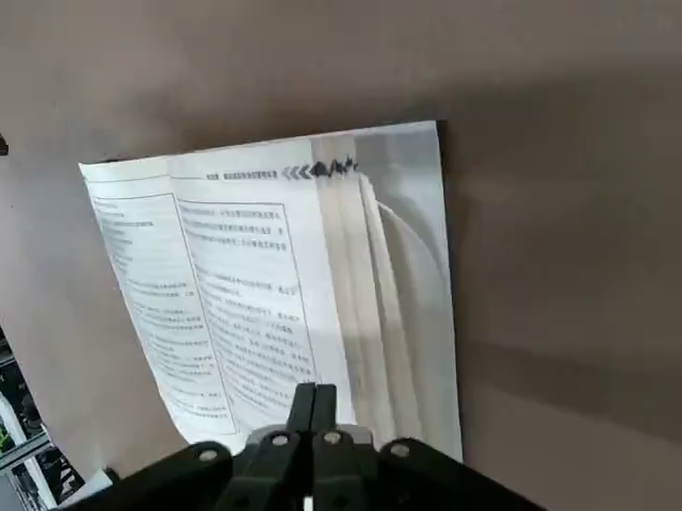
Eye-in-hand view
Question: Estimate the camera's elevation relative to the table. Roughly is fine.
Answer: About 153 mm

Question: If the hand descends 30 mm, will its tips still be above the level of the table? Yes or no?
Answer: Yes

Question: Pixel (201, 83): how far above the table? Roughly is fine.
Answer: About 0 mm

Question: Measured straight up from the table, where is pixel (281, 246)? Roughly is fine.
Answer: About 29 mm

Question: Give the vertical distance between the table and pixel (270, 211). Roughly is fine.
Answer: About 29 mm

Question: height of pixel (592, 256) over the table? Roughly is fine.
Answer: About 0 mm

